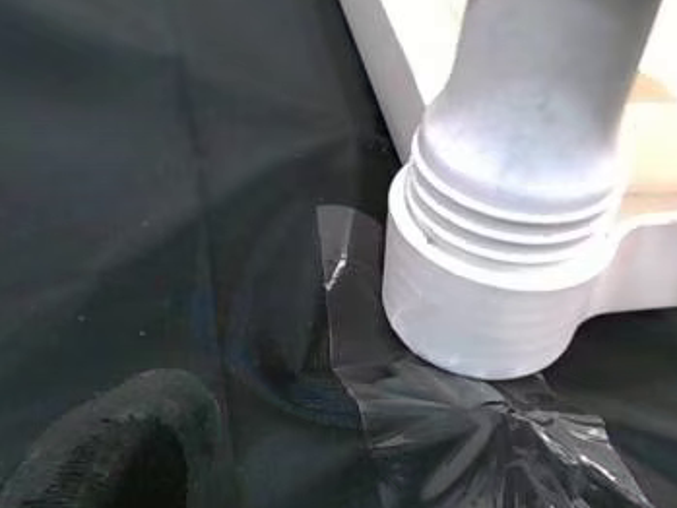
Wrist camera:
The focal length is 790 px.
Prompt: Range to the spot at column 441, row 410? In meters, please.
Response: about 0.174 meters

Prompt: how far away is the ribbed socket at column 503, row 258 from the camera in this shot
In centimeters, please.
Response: about 15.3 centimeters

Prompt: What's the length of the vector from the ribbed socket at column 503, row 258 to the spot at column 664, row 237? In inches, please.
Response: about 2.0 inches

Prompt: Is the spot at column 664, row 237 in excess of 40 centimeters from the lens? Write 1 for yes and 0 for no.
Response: 0

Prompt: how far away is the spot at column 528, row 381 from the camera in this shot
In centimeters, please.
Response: about 18.5 centimeters

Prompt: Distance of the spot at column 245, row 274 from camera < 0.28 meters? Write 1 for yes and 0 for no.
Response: 1

